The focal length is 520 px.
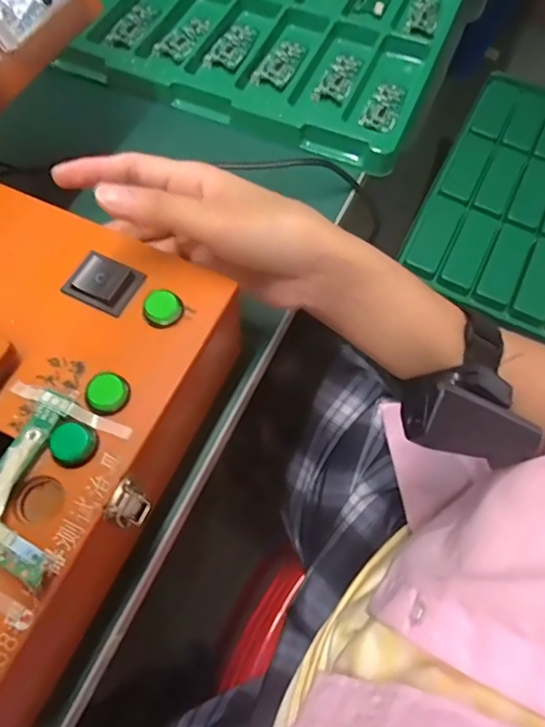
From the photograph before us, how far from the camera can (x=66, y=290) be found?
0.778 feet

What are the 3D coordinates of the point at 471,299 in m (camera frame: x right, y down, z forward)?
(0.220, -0.071, 0.575)

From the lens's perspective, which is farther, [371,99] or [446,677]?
[371,99]

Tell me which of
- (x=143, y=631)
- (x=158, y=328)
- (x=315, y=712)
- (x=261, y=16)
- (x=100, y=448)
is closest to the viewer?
(x=100, y=448)

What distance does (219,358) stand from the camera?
0.272 metres

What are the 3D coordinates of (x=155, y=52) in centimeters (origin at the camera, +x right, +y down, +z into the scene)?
(-9.2, -24.5, 41.1)

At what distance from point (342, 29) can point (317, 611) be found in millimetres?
467

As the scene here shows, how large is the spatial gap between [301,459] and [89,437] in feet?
1.114

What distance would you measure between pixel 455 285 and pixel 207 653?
0.638m

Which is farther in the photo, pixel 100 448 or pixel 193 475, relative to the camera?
pixel 193 475

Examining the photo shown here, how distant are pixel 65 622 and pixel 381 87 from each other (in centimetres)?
41.0

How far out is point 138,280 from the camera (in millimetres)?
241

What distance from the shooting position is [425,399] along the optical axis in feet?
0.845

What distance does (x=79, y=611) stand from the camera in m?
0.241

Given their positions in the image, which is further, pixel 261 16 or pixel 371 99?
pixel 261 16

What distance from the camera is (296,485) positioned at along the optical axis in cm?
52.3

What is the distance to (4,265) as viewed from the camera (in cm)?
24.5

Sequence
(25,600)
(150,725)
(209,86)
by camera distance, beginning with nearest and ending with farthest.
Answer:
(25,600), (209,86), (150,725)

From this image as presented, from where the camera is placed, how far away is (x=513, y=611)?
0.216 m

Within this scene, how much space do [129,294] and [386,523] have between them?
29.1cm

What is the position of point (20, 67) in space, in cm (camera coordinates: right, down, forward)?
(-12.9, -15.1, 26.6)

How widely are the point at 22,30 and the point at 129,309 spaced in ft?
0.499

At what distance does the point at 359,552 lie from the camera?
0.420 metres
